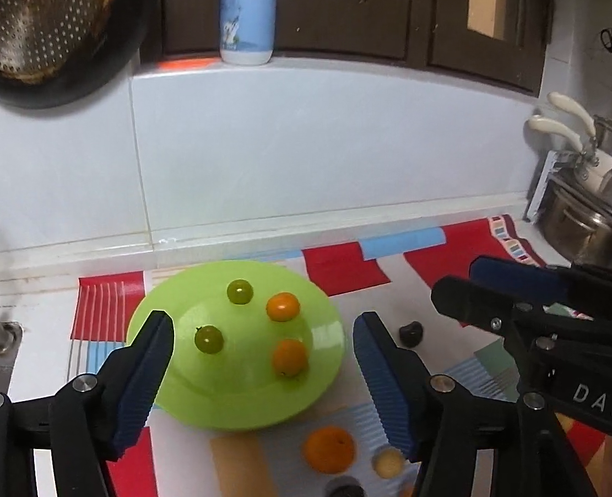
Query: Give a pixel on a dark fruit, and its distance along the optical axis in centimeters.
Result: 346,496, 20 cm
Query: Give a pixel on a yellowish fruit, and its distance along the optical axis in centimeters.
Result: 389,464, 23 cm
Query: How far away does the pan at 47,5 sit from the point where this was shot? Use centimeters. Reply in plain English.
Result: The depth at the pan at 47,5 is 16 cm.
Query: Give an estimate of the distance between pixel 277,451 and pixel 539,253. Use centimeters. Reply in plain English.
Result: Going straight from pixel 277,451 to pixel 539,253 covers 57 cm.
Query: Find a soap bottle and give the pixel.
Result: 248,5
